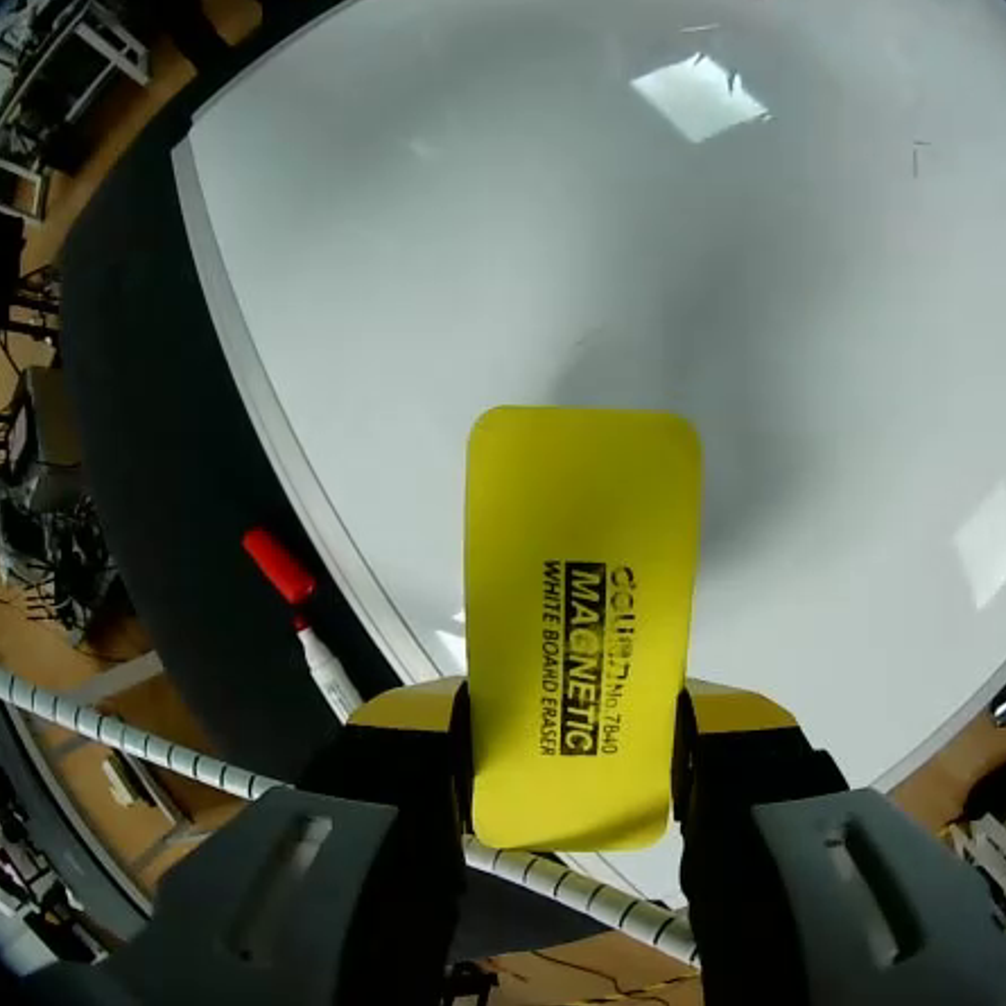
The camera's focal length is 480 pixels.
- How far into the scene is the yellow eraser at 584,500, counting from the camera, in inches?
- Roughly 3.5 in from the viewpoint.
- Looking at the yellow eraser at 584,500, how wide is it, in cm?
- About 4.3 cm.
